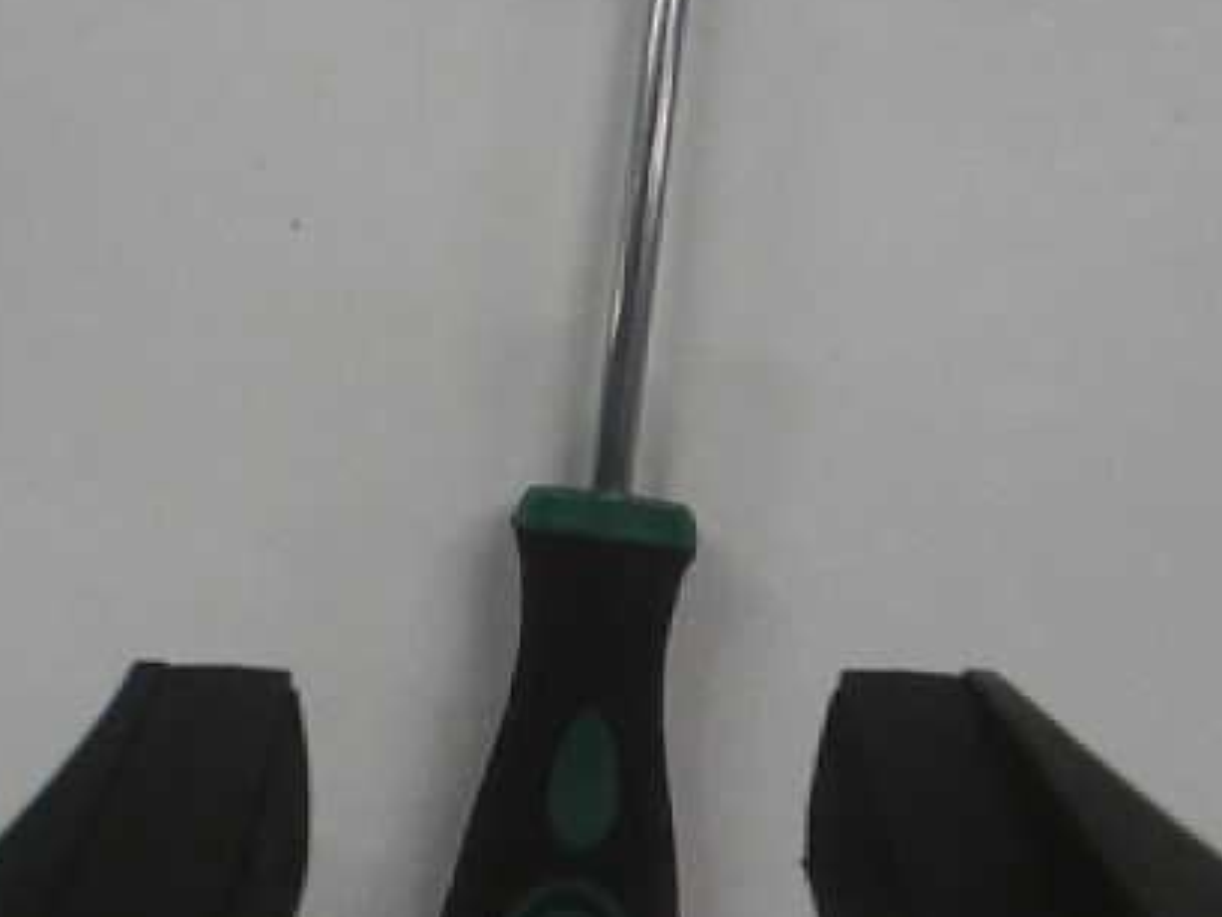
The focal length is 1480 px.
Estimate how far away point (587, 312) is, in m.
0.215
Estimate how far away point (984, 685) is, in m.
0.106
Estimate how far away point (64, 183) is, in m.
0.216
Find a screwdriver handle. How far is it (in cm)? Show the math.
Location: (560, 909)
Opposite edges: (474, 816), (670, 836)
Apparent span = sqrt((670 - 474)^2 + (836 - 816)^2) = 197 px
True span ≈ 2.6 cm
Distance = focal length * true span / apparent span = 1480 * 2.6 / 197 = 19.5 cm
